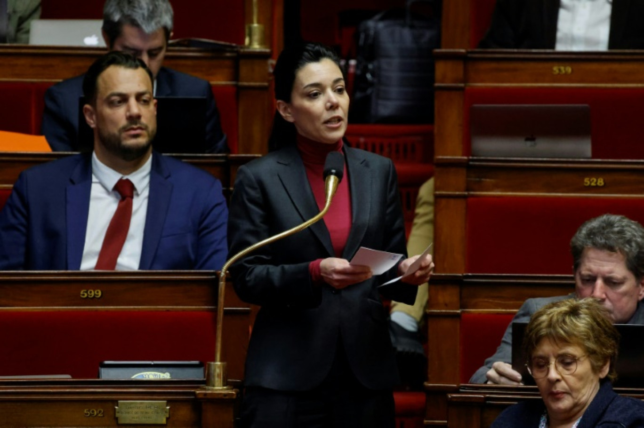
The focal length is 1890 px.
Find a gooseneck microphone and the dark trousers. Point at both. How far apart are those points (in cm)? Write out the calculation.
Gooseneck microphone: at (329, 188), depth ≈ 422.6 cm
Dark trousers: at (320, 404), depth ≈ 424.2 cm
Gap across the image ≈ 48.5 cm
Depth gap = 424.2 − 422.6 = 1.6 cm
Total distance = √(gap across the image² + depth gap²) = √(48.5² + 1.6²) = 48.5 cm
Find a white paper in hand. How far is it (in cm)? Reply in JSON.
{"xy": [410, 267], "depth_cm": 418.3}
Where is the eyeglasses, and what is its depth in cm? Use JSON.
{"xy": [559, 366], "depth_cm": 419.5}
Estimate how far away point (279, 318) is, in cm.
430.8
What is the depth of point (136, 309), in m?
4.979
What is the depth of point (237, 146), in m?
6.144
